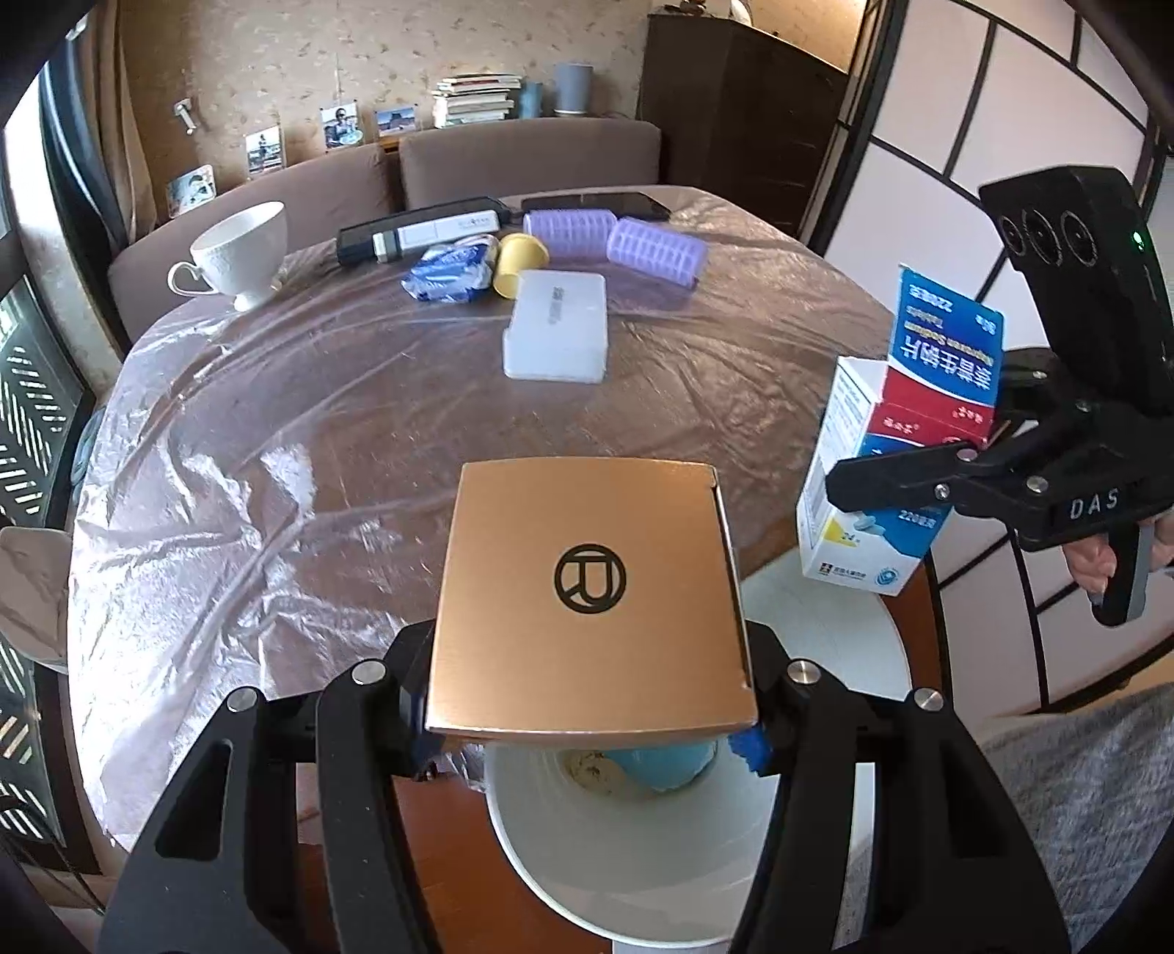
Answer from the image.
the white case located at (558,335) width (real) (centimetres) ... 5.2
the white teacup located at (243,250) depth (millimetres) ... 214
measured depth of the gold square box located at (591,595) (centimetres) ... 7.0
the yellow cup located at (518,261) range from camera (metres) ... 0.262
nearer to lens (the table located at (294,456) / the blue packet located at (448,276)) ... table
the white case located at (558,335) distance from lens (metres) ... 0.219
